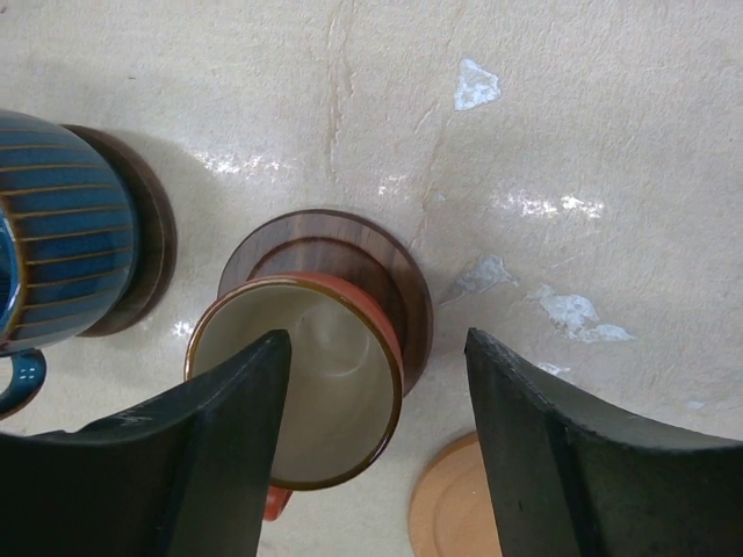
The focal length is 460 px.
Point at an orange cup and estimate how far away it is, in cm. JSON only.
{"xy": [344, 395], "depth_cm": 15.9}
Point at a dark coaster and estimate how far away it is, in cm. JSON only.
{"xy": [339, 244], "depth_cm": 17.7}
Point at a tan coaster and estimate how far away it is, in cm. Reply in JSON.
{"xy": [449, 519], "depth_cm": 19.4}
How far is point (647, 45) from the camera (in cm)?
15.6
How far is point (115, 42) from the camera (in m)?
0.181
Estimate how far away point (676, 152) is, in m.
0.160
